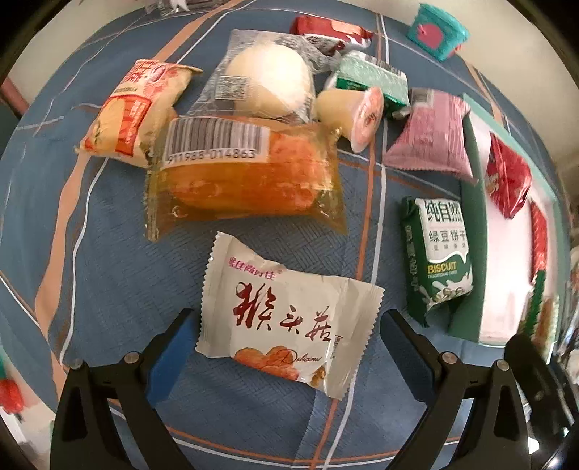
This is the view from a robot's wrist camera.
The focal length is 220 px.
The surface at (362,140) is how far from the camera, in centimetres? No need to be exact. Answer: About 11 centimetres from the camera.
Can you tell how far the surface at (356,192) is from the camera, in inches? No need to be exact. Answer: 4 inches.
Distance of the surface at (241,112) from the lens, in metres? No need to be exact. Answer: I'd estimate 0.09 metres.
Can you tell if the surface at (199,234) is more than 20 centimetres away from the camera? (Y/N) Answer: N.
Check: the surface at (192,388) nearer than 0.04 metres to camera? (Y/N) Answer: N.
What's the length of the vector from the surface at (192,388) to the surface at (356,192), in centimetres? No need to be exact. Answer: That's roughly 13 centimetres.
